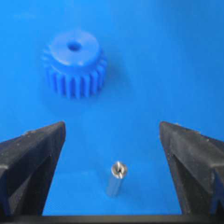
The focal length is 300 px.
The spot at column 6, row 175 — depth? Reply in plain English. Seen from the camera, the spot at column 6, row 175 lies at a depth of 9.0 cm.
Camera-wise, the spot at column 45, row 155 or the spot at column 156, row 124, which is closer? Reply in plain English. Of the spot at column 45, row 155 and the spot at column 156, row 124, nearest the camera position is the spot at column 45, row 155.
Work out how far the spot at column 53, row 51 is from the spot at column 156, row 124. Reply in plain English. The actual distance between the spot at column 53, row 51 and the spot at column 156, row 124 is close to 12.8 cm.
The spot at column 53, row 51 — depth? Reply in plain English. From the viewpoint of this photo, the spot at column 53, row 51 is 28.3 cm away.
Find the distance between the spot at column 135, row 95 and the camera. Reply in plain English. The range from the camera to the spot at column 135, row 95 is 33.1 cm.
How far from the camera would you say the spot at column 171, row 96 is? Reply in plain English. Relative to the camera, the spot at column 171, row 96 sits at a depth of 33.5 cm.
